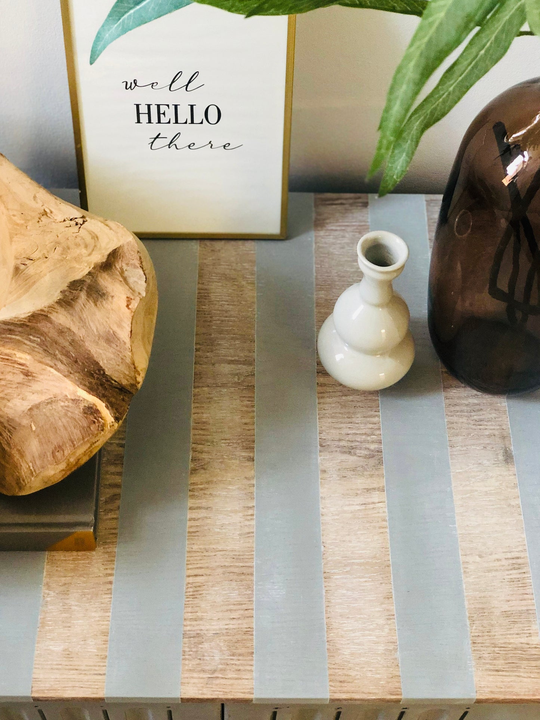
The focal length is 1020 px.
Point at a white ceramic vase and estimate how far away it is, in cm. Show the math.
Location: (370, 320)
Endpoints: (358, 389), (386, 232)
Apparent size = √((386 − 358)² + (389 − 232)²) = 159 px
Physical size ≈ 11.0 cm
Depth = focal length × physical size ÷ apparent size = 1020 × 11.0 ÷ 159 = 70.6 cm
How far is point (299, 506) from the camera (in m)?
0.71
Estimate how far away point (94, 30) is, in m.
0.71
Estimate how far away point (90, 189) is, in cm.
78.7
